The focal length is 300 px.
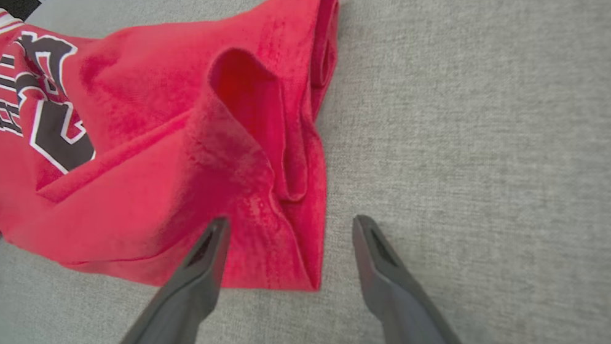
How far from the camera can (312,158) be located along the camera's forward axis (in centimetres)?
11.1

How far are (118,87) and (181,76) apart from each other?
0.113 ft

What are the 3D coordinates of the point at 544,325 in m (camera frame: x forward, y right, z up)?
(0.077, 0.060, -0.038)

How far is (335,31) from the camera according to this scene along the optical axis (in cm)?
13.1

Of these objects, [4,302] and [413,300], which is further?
[4,302]

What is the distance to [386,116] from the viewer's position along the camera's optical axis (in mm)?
113

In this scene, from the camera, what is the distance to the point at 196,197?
0.10m

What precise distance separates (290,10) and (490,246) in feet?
0.33

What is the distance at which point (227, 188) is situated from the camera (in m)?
0.10

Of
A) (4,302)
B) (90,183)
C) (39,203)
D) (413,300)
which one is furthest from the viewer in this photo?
(4,302)

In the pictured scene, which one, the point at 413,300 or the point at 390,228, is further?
the point at 390,228

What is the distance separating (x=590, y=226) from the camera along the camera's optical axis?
8.1cm

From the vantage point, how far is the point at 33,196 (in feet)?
0.51

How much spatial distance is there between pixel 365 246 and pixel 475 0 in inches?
4.15

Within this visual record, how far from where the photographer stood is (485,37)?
112 millimetres

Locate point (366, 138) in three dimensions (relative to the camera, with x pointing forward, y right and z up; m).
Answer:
(0.112, 0.022, 0.012)

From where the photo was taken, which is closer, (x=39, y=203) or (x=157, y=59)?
(x=157, y=59)

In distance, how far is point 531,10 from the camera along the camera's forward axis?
0.11 metres

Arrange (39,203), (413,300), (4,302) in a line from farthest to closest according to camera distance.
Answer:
(4,302) → (39,203) → (413,300)

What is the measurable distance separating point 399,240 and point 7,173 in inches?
9.01

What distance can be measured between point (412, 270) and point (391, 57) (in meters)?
0.08

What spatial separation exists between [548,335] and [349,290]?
51mm

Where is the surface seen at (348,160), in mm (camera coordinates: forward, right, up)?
(112, 15, 4)
